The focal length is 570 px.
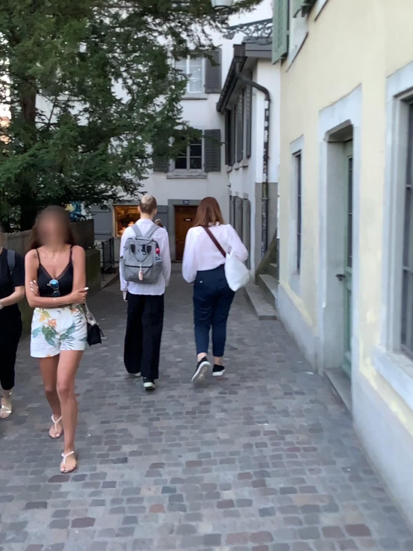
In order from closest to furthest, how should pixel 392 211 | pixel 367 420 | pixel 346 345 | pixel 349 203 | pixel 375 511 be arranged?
pixel 375 511
pixel 392 211
pixel 367 420
pixel 349 203
pixel 346 345

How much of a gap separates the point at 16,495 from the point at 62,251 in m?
1.41

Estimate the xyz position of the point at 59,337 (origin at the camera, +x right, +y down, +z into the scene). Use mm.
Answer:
(-917, 383, 3587)

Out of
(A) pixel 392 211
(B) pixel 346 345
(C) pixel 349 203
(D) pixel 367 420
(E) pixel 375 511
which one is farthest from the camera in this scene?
(B) pixel 346 345

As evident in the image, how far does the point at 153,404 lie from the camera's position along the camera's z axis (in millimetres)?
4593

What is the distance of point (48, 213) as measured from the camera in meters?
3.63

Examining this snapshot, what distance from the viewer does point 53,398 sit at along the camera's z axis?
3617 mm

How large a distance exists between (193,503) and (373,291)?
1485mm

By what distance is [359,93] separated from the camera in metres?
3.45

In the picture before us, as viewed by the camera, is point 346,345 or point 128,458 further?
point 346,345

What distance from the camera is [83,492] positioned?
10.5ft

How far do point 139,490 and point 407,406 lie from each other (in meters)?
1.51

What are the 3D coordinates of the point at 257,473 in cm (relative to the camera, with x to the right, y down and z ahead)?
(29, 113, 330)

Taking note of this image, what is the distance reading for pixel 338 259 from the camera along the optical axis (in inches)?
194

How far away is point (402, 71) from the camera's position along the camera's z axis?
269 cm

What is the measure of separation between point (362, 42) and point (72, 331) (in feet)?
8.31

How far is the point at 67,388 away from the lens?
11.8 ft

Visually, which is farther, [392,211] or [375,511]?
[392,211]

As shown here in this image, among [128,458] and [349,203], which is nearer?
[128,458]

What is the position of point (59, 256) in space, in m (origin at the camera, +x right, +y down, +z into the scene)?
(-0.92, -0.12, 3.56)

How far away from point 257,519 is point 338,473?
666 millimetres

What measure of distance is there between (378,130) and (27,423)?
3212 mm

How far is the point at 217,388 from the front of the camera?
4944 mm
